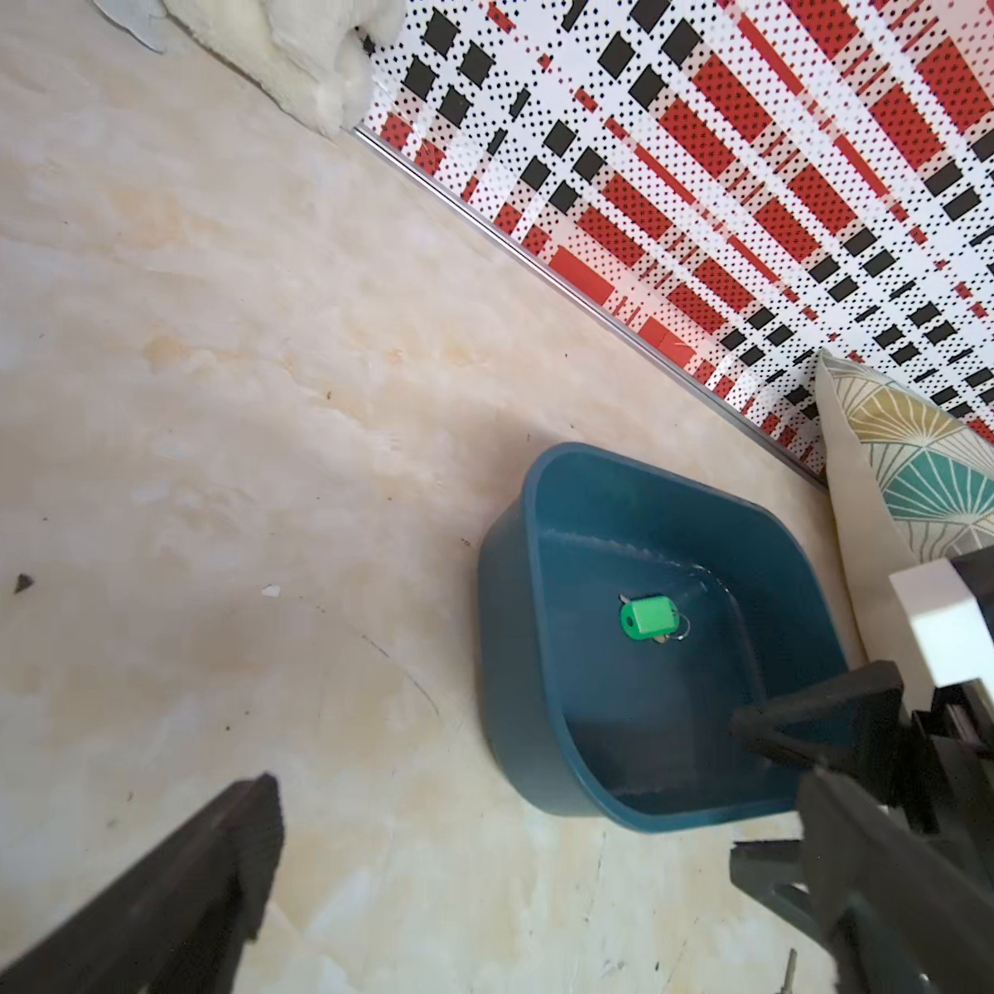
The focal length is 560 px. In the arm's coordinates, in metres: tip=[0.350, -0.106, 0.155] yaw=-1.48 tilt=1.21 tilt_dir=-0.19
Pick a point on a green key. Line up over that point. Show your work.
Green key: pixel (651, 617)
Going straight down, the gripper lands at: (280, 874)
Error right in the picture ≈ 0.186 m
Error up in the picture ≈ 0.134 m
Picture right, in the arm's axes = (cos(yaw), sin(yaw)) = (cos(-1.48), sin(-1.48)) = (0.091, -0.996)
Picture up, in the arm's axes = (-sin(yaw), cos(yaw)) = (0.996, 0.091)
Move = error right · picture right + error up · picture up = 0.186 · (0.091, -0.996) + 0.134 · (0.996, 0.091) = (0.150, -0.173) m
Target = tip + move = (0.350, -0.106) + (0.150, -0.173) = (0.500, -0.279) m
Length of the move = √(0.150² + (-0.173)²) = 0.229 m
Lined up before moving (within 0.02 m)? 0.229 ≥ 0.02, so no
